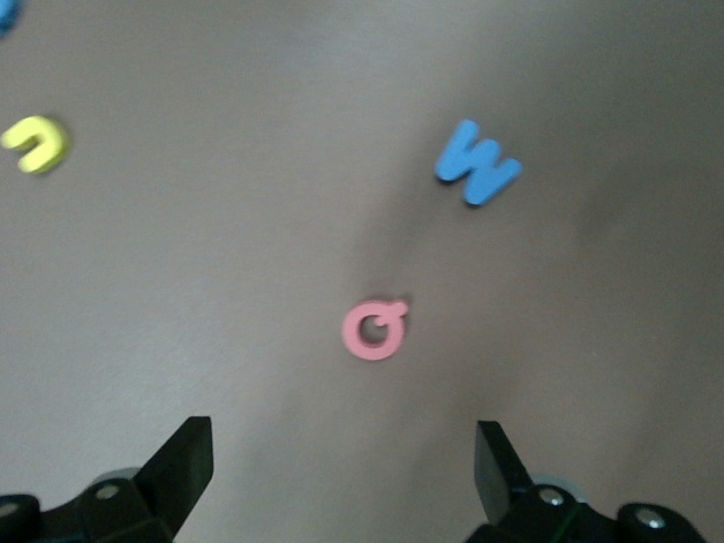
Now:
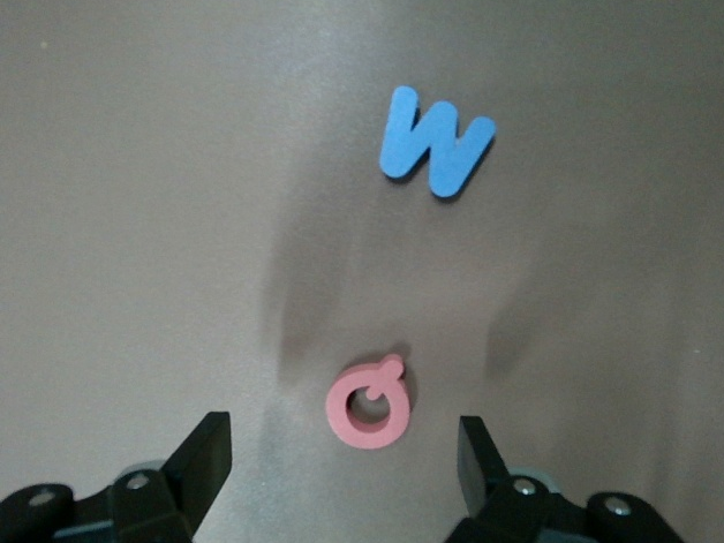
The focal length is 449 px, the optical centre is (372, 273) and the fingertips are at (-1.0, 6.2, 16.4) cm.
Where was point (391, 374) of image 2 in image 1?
[396, 312]
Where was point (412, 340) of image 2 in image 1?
[417, 293]
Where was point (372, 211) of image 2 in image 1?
[418, 199]
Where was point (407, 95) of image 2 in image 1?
[470, 127]
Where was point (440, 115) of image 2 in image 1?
[487, 148]
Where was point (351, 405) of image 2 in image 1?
[362, 325]
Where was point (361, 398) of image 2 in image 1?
[370, 322]
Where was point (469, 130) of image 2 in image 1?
[503, 164]
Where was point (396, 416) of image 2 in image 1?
[392, 341]
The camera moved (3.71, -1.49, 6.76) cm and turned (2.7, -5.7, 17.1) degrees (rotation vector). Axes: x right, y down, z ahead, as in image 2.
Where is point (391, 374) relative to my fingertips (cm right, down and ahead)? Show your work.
Same point in image 1: (396, 312)
Lens distortion: small
Without the rotation = (396, 312) rotated by (-2.7, 5.7, -17.1) degrees = (455, 318)
Shift in x = 455 - 391 = 64 px
Pixels from centre = 455 - 372 = 83 px
Depth = (focal length · move right - pixels from centre · move ahead) / shift = (449 · 3.71 - 83 · 6.76) / 64 = (1665.79 - 561.08) / 64 = 1104.71 / 64 = 17.3 cm
Right of the camera = (x - centre x) · depth / focal length = (391 - 372) · 17.3 / 449 = 0.7 cm
Down from the camera = (y - centre y) · depth / focal length = (374 - 273) · 17.3 / 449 = 3.9 cm
Offset = (right, down, depth) - fingertips = (0.7, 3.9, 17.3) - (-1.0, 6.2, 16.4) = (1.7, -2.3, 0.9) cm
Is that point where the fingertips would close? no
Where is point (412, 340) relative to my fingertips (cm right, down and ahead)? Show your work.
Same point in image 1: (417, 293)
Lens distortion: small
Without the rotation = (417, 293) rotated by (-2.7, 5.7, -17.1) degrees = (469, 293)
Shift in x = 469 - 412 = 57 px
Pixels from centre = 469 - 372 = 97 px
Depth = (focal length · move right - pixels from centre · move ahead) / shift = (449 · 3.71 - 97 · 6.76) / 57 = (1665.79 - 655.72) / 57 = 1010.07 / 57 = 17.7 cm
Right of the camera = (x - centre x) · depth / focal length = (412 - 372) · 17.7 / 449 = 1.6 cm
Down from the camera = (y - centre y) · depth / focal length = (340 - 273) · 17.7 / 449 = 2.6 cm
Offset = (right, down, depth) - fingertips = (1.6, 2.6, 17.7) - (-1.0, 6.2, 16.4) = (2.6, -3.6, 1.3) cm
Is that point where the fingertips would close? no
